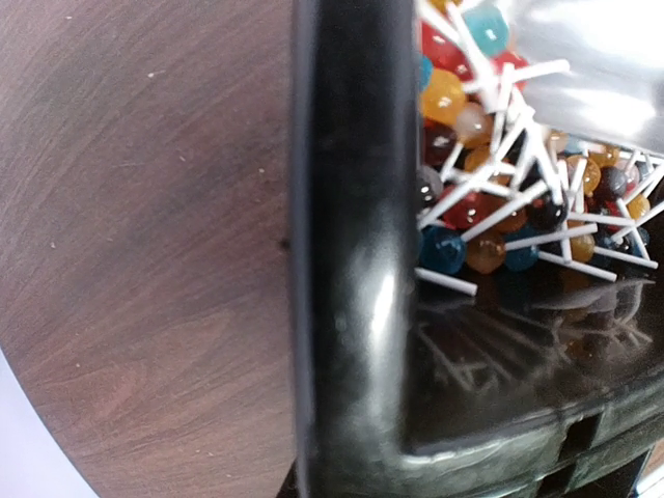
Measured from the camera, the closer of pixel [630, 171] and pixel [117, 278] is pixel [630, 171].
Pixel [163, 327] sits 0.179 m from the camera.
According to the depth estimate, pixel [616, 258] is 0.106 m from the camera.
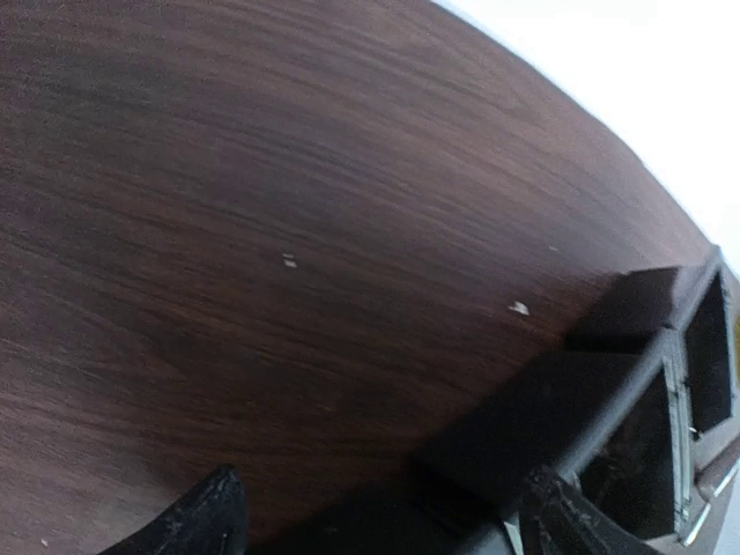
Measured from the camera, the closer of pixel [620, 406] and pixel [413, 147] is pixel [620, 406].
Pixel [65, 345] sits 0.110 m from the camera.
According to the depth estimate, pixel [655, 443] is 0.158 m from the camera.
